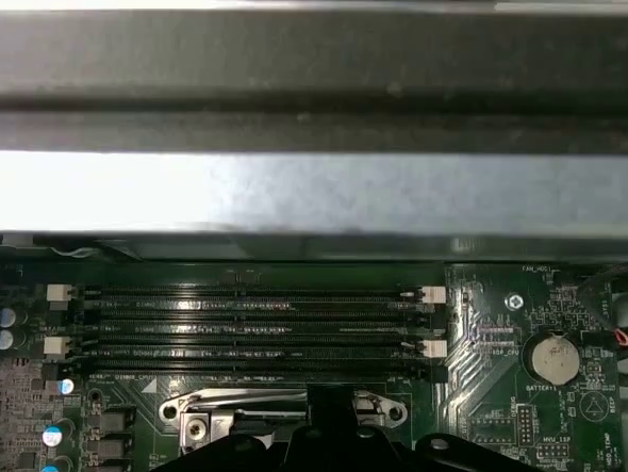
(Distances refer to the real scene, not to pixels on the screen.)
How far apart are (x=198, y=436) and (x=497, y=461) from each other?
0.117 m

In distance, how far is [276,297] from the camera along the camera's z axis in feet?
0.586

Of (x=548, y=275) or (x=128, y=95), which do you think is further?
(x=548, y=275)

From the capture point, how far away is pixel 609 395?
18.0cm

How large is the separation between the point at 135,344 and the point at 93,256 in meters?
0.041

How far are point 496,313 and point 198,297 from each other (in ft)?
0.419

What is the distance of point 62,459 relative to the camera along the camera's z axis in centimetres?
16.7

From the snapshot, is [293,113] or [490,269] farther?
[490,269]

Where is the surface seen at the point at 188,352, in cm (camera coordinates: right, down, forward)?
(-5.3, 4.9, 17.5)

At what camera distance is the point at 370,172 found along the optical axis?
35mm

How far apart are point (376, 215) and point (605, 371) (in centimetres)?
19.8

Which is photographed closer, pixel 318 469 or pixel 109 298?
pixel 318 469

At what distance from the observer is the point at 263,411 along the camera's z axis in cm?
17.1

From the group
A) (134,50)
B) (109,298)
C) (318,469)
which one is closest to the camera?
(134,50)

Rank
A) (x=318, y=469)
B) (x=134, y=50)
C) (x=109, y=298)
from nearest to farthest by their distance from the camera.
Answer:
(x=134, y=50) → (x=318, y=469) → (x=109, y=298)

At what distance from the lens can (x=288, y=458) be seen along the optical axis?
3.92 inches

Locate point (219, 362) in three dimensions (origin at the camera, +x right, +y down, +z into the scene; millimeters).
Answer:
(-39, 53, 175)

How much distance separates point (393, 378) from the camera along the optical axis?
6.96 inches

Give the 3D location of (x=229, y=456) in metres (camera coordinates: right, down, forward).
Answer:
(-0.020, 0.052, 0.097)

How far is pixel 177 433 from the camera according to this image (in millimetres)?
171

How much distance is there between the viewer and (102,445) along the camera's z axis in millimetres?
164

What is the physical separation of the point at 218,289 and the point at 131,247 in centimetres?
4.1

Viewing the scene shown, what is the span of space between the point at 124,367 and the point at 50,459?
0.155 ft
